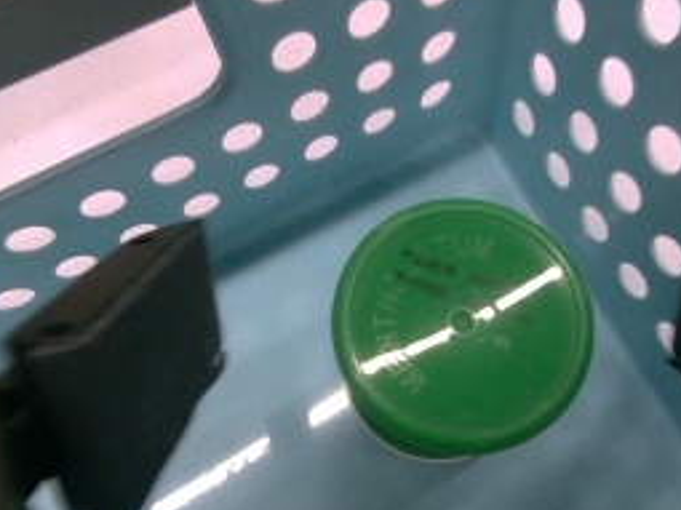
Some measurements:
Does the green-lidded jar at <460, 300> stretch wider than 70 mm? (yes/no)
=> no
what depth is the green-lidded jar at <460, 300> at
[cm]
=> around 8.9 cm
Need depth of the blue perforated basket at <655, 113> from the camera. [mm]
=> around 96 mm
